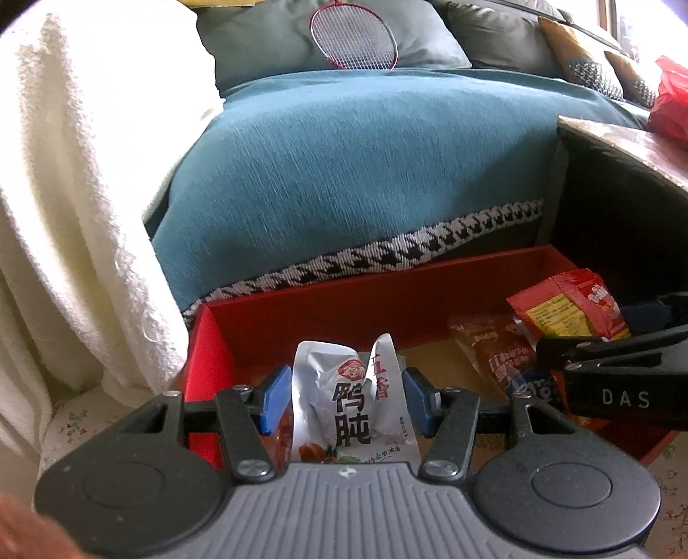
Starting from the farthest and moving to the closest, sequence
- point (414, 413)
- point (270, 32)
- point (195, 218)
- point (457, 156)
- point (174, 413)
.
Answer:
point (270, 32)
point (457, 156)
point (195, 218)
point (414, 413)
point (174, 413)

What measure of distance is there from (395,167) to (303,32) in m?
0.605

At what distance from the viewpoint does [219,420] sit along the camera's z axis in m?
0.080

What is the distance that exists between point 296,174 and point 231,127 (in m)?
0.085

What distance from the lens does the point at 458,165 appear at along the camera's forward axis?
0.692ft

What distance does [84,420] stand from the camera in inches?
7.83

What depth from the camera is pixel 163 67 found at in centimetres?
18.9

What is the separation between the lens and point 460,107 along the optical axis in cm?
21.5

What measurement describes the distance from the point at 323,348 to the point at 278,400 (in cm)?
4.7

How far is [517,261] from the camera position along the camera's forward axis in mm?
230

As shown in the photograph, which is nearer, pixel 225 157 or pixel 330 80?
pixel 225 157

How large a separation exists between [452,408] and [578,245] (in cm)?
29.8

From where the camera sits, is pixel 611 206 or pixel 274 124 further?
pixel 611 206

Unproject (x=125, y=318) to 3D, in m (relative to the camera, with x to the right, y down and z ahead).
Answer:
(-0.119, 0.010, 0.143)

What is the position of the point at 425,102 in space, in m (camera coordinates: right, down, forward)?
(0.061, -0.154, 0.212)

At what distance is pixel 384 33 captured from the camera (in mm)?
562

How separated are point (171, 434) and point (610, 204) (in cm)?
34.8

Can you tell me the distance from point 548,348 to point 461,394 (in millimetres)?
77

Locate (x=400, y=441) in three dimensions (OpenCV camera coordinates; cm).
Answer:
(2.4, 6.3, 13.1)

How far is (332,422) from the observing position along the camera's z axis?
0.456 ft

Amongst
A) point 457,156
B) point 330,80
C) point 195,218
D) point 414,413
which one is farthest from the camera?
point 330,80

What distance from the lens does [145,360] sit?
0.154m

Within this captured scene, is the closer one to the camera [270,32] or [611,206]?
[611,206]
